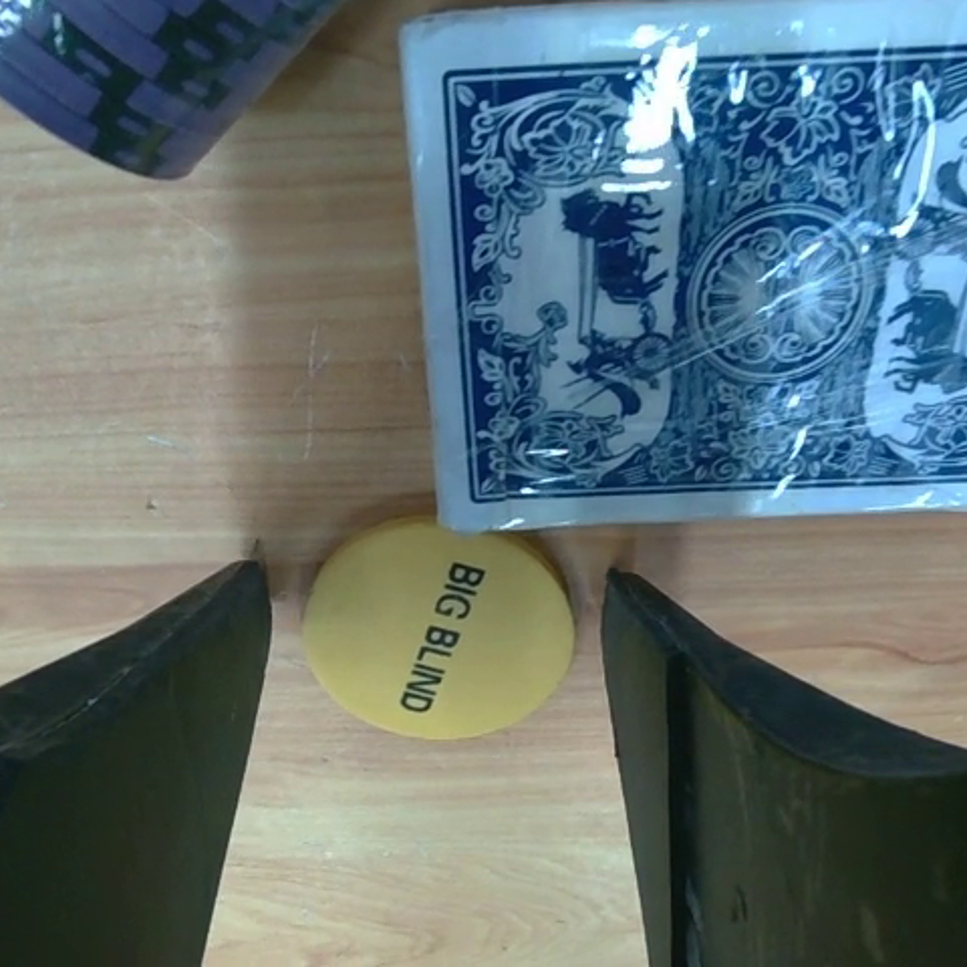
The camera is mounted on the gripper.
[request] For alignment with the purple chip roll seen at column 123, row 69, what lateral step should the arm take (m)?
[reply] 0.026 m to the left or so.
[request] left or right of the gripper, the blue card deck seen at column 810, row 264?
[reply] I'd say right.
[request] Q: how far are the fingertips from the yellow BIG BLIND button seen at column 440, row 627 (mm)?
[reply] Approximately 8 mm.
